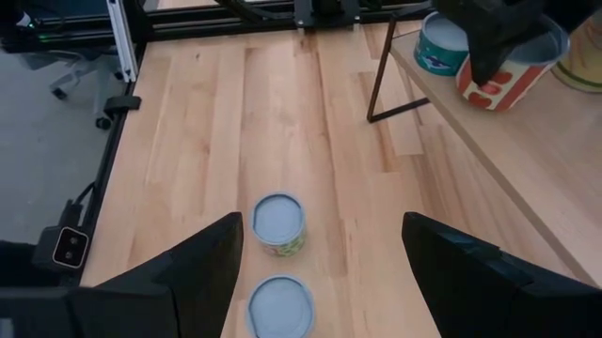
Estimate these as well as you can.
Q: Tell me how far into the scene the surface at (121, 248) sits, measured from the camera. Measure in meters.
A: 0.400 meters
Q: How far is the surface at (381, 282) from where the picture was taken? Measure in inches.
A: 14.4 inches
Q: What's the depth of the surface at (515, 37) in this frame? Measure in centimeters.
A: 19.3 centimeters
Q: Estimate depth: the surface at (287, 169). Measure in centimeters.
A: 44.6 centimeters
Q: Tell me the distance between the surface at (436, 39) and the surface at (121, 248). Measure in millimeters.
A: 451 millimeters
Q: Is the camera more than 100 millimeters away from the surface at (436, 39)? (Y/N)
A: Y
